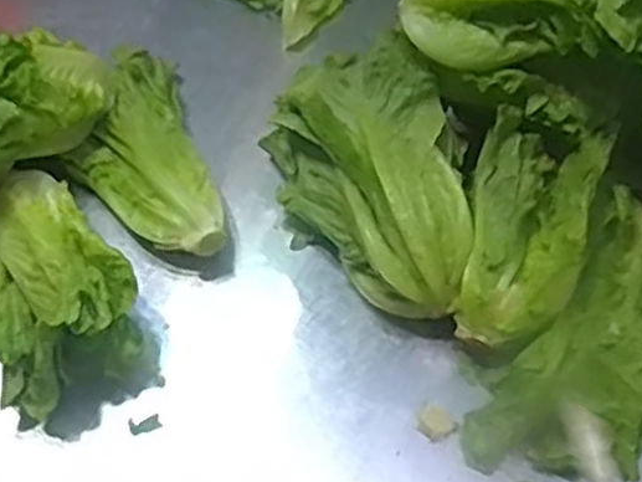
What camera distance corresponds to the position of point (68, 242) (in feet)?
1.77

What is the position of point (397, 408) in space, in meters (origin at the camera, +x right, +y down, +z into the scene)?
(0.048, 0.105, 0.546)

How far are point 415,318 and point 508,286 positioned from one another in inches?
2.49

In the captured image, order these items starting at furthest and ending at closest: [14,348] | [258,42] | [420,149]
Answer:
[258,42]
[420,149]
[14,348]

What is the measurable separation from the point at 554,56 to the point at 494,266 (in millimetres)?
150

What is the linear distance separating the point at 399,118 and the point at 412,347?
0.498 feet

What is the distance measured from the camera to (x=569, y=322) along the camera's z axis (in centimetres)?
52.4

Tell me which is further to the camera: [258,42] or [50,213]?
[258,42]

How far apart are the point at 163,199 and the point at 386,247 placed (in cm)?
15.2

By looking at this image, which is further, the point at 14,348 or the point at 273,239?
the point at 273,239

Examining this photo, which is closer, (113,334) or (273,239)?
(113,334)

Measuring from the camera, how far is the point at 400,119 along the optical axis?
1.912 feet

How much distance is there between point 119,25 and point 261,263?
0.852ft

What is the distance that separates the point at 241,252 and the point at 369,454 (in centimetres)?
16.7

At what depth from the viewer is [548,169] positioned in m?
0.59

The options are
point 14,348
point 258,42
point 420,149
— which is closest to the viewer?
point 14,348

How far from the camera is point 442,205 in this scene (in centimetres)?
55.1

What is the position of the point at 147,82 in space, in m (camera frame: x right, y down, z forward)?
(-0.129, -0.117, 0.662)

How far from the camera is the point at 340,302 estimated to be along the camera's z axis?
0.59 metres

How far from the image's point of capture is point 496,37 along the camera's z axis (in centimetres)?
56.3

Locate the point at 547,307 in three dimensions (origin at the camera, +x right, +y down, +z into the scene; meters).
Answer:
(0.135, 0.040, 0.517)

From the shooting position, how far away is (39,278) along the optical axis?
51.3 centimetres

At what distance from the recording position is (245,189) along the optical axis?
2.113ft
